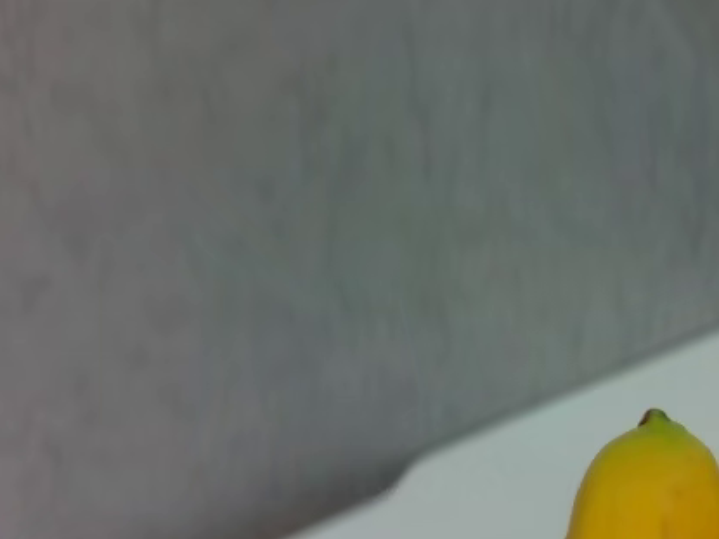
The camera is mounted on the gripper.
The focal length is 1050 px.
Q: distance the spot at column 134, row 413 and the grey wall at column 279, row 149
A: 15.7 cm.
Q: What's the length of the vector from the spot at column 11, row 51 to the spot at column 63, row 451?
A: 19.6 cm.
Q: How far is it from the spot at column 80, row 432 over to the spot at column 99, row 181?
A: 12.6 cm.
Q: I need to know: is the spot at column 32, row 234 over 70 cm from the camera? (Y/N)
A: N.
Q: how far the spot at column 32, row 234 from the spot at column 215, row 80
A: 11.9 cm.
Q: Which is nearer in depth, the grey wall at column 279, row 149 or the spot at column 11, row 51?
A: The spot at column 11, row 51.
